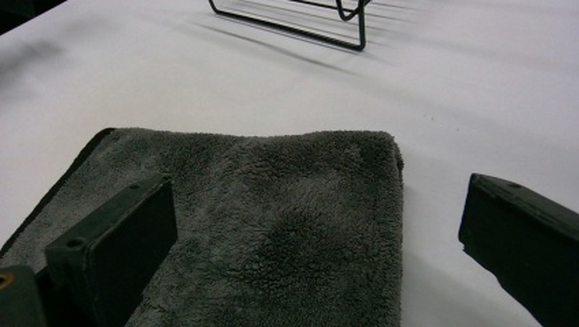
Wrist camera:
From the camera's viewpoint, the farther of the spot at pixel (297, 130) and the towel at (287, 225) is the spot at pixel (297, 130).
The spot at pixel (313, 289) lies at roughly 12 cm from the camera.
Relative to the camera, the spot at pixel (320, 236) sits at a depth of 12 cm.
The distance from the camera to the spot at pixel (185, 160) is 17 cm.
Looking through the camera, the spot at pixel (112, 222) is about 6 cm away.
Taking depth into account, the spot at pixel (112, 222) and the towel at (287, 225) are 7 cm apart.
